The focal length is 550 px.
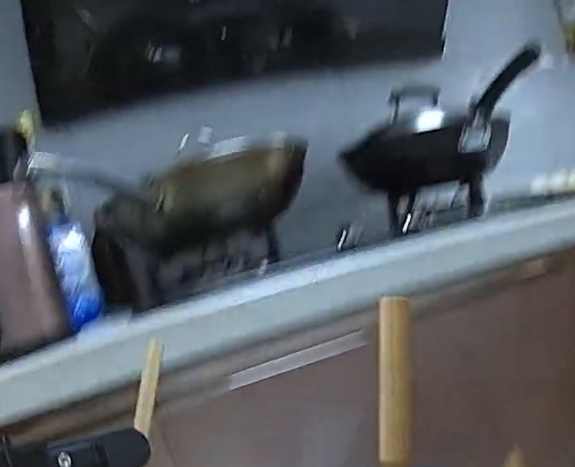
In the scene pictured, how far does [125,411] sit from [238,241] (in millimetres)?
359

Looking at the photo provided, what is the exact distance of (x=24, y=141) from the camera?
57.3 cm

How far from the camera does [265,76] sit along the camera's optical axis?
1119 millimetres

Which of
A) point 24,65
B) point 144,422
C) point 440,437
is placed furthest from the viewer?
point 24,65

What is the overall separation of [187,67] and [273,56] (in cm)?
17.5

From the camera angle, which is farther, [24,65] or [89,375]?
[24,65]

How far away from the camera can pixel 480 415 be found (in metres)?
0.603

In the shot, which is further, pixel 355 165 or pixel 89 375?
pixel 355 165

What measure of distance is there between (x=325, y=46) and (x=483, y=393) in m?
0.792

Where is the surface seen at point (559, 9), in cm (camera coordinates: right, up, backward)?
(74.2, 69.4, -136.4)

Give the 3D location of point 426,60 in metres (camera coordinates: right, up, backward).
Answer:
(0.315, 0.426, -1.249)

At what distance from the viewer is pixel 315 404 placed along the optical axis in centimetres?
54.9

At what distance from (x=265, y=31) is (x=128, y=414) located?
80.2cm

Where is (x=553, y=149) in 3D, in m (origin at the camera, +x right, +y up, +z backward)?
(0.701, 0.250, -1.345)

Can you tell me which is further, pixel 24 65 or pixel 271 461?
pixel 24 65

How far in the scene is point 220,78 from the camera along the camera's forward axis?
106.0 centimetres

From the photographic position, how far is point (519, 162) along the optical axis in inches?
51.61

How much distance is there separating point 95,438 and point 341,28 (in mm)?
1059

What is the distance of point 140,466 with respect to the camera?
204 mm

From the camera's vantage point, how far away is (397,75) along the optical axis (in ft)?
4.014

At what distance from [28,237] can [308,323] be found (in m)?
0.321

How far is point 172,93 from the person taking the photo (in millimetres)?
1049

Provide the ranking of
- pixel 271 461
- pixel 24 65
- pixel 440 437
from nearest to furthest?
1. pixel 271 461
2. pixel 440 437
3. pixel 24 65
